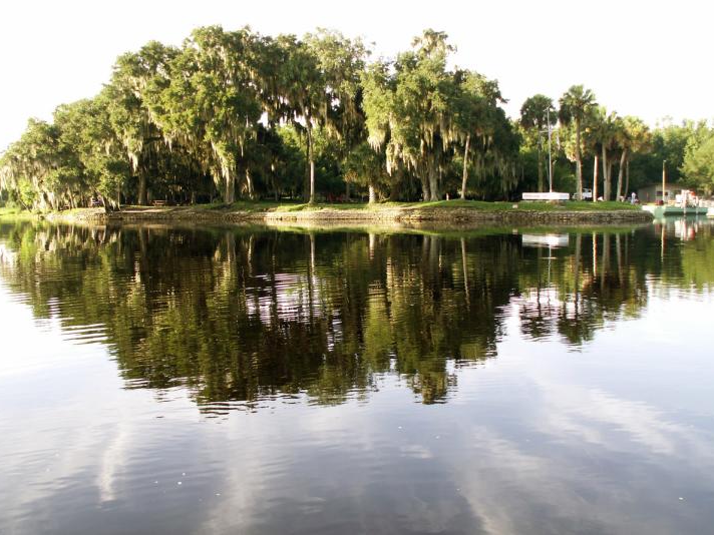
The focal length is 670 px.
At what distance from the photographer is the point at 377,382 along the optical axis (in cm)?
1073

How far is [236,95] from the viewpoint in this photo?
66.7m

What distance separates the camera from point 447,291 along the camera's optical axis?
66.0 ft

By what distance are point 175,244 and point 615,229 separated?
111ft

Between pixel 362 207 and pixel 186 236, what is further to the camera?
pixel 362 207

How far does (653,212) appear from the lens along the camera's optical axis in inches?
3108

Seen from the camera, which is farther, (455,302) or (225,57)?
(225,57)

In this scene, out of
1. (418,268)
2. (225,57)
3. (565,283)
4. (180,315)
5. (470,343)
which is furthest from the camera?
(225,57)

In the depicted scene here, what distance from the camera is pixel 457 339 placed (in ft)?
45.1

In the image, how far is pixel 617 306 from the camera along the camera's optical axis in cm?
1773

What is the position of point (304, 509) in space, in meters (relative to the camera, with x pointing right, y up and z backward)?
(-0.51, -2.36, -6.56)

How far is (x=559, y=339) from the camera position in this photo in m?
13.8

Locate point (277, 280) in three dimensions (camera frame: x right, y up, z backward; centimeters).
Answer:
(-275, -43, -2322)

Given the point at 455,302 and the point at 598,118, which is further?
the point at 598,118

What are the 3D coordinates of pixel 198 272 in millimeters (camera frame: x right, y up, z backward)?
(-6093, -173, -25828)

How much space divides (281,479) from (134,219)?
76.0 m

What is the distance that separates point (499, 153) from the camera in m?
71.2

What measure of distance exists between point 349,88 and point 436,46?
1033cm

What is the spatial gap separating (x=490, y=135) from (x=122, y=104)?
1559 inches

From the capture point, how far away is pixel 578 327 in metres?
15.0

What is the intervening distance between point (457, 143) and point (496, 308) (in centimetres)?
5600

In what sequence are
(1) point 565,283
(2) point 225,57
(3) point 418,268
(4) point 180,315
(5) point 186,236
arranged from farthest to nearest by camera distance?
(2) point 225,57 > (5) point 186,236 > (3) point 418,268 > (1) point 565,283 > (4) point 180,315

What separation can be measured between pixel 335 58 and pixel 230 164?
16172 mm
